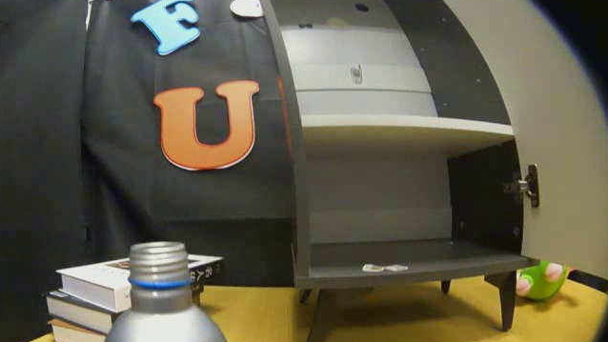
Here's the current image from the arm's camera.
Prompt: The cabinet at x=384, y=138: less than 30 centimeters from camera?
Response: no

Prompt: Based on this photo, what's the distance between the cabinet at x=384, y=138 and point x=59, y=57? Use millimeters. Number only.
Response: 921

